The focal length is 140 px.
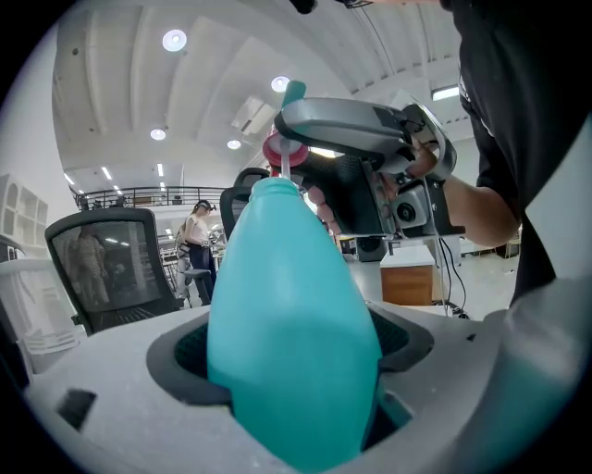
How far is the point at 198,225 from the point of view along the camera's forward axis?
1458mm

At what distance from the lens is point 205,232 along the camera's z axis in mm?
1542

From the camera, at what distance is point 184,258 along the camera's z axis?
4.710 ft

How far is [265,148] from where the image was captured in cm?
10.2

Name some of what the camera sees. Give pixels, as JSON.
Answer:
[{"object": "thin white tube", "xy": [284, 170]}, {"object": "bottle", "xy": [291, 323]}]

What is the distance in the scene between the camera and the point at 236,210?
632 mm

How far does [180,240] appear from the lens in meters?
1.410

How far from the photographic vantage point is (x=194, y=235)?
1.408m
